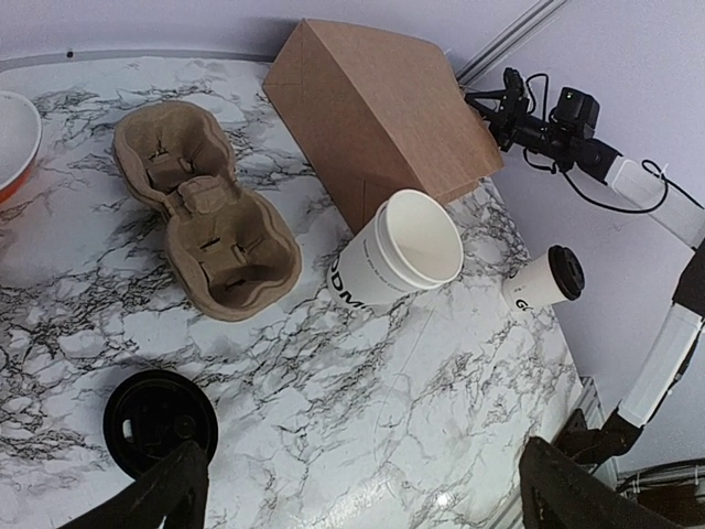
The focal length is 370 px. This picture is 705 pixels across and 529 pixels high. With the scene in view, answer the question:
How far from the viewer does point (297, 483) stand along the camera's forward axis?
0.293 meters

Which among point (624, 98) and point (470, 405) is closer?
point (470, 405)

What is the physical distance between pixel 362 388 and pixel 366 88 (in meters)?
0.314

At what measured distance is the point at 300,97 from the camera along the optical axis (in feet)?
1.338

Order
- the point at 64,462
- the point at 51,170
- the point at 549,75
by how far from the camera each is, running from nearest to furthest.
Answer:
the point at 64,462, the point at 51,170, the point at 549,75

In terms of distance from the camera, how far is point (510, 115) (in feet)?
1.697

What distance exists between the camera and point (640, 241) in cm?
56.8

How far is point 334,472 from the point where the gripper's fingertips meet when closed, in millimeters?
262

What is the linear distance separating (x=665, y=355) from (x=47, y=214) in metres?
0.737

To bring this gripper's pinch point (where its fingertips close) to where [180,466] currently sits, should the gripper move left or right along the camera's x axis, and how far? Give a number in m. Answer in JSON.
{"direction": "left", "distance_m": 0.047}

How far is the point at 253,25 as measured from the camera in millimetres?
430

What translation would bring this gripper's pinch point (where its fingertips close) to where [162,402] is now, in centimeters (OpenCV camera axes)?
(-15.6, 5.0, 16.0)

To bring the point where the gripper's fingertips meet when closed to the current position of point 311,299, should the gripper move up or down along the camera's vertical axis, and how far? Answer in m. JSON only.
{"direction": "up", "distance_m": 0.025}

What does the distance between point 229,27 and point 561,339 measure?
776mm

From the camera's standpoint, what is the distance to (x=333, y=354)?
0.366m

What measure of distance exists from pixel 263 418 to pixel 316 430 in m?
0.053

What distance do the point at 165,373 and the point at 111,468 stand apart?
3.63 inches

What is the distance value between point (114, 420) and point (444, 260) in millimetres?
305

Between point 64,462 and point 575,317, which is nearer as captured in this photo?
point 64,462

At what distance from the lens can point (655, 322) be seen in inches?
22.27

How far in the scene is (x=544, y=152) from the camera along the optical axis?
21.20 inches

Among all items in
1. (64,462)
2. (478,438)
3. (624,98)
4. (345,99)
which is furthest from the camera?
(624,98)

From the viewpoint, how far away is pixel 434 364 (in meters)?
0.437

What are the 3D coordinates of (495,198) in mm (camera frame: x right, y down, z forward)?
(265, -142, 685)

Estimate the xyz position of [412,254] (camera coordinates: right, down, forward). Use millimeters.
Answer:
(51, -17, 352)

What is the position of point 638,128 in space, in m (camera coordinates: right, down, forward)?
(0.520, -0.267, 0.523)

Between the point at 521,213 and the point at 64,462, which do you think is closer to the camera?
the point at 64,462
